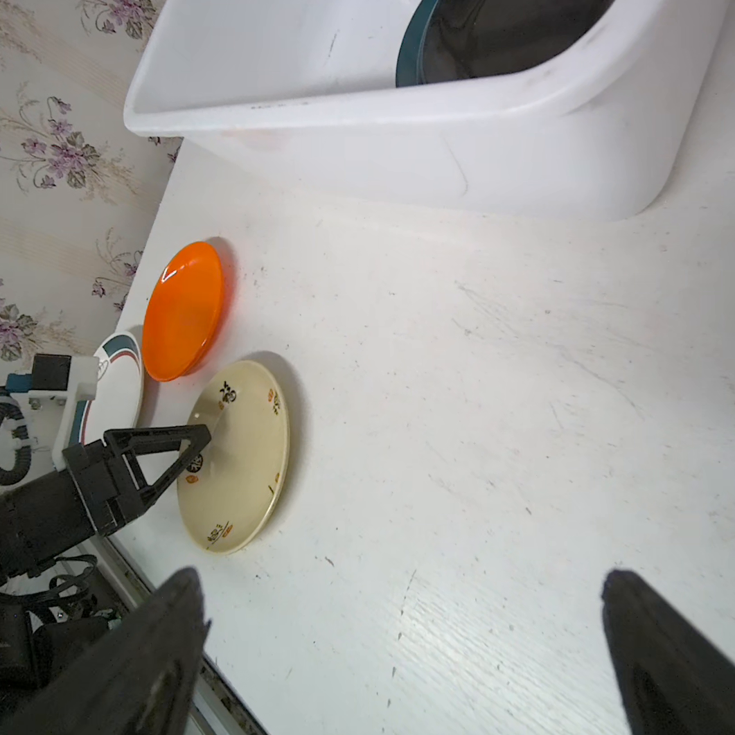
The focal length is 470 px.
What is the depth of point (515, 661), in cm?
24.5
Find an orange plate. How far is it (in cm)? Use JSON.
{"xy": [184, 309], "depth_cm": 52.9}
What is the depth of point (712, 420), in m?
0.22
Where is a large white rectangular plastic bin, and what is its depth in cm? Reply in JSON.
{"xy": [267, 64], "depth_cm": 46.0}
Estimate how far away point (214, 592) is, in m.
0.40
